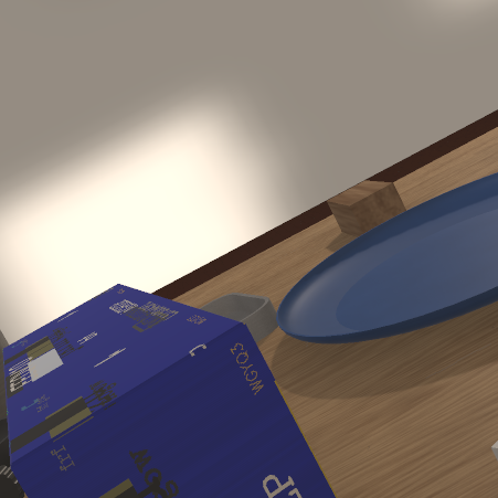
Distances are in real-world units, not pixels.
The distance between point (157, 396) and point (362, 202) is 15.9 inches.
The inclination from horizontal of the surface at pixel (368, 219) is 90 degrees.
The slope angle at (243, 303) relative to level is 90 degrees.
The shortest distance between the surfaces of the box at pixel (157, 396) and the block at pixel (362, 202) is 9.1 inches.
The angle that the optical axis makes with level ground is 9 degrees.
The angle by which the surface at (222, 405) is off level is 90 degrees.
